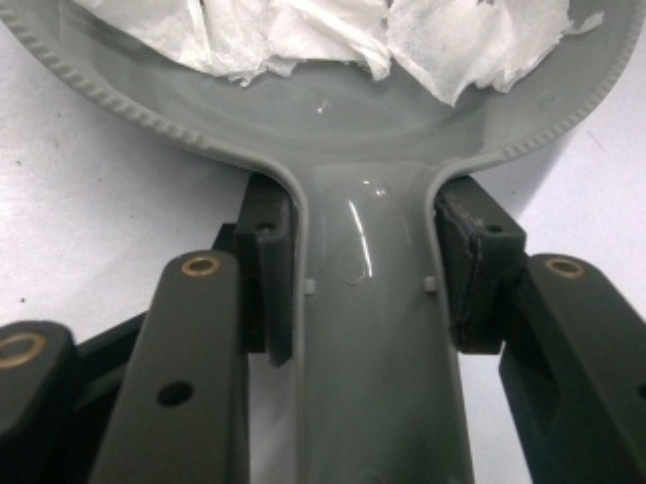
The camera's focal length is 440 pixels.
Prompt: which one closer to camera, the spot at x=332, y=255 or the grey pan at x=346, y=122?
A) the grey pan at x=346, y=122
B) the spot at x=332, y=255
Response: B) the spot at x=332, y=255

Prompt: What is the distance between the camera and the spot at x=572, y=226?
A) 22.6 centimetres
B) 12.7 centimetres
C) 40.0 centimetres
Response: B) 12.7 centimetres

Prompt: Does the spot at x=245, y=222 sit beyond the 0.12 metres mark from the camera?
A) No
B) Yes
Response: A) No

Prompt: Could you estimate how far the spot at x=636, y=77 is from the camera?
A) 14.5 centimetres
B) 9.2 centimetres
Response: A) 14.5 centimetres

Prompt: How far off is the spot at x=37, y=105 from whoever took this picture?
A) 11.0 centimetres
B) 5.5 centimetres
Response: A) 11.0 centimetres

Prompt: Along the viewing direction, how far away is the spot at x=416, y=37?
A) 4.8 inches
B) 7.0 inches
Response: A) 4.8 inches

